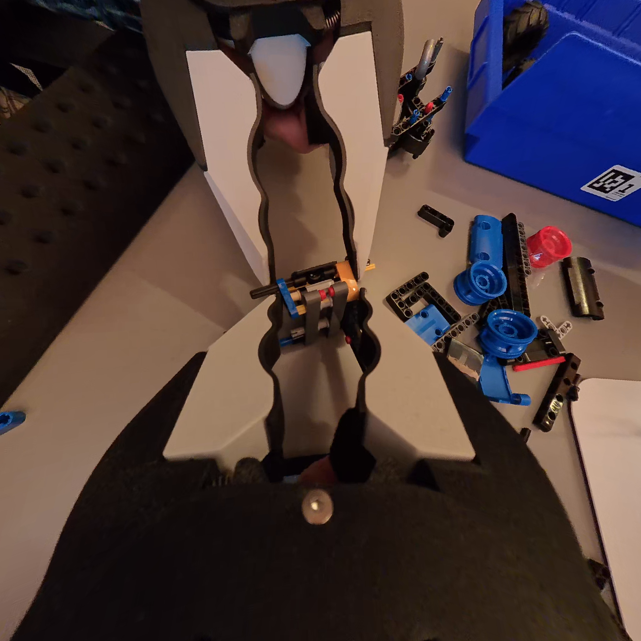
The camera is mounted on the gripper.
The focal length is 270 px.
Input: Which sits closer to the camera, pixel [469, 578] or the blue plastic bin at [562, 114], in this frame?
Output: Pixel [469, 578] is the nearer one.
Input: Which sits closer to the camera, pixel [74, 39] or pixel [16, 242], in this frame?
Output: Pixel [16, 242] is the nearer one.
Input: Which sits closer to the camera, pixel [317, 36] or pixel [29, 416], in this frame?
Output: Pixel [317, 36] is the nearer one.
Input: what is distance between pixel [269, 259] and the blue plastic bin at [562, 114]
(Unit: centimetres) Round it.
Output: Looks like 26 cm.
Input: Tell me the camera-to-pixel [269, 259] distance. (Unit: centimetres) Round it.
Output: Maybe 14 cm.
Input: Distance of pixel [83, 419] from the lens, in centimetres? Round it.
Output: I'd estimate 15 cm.
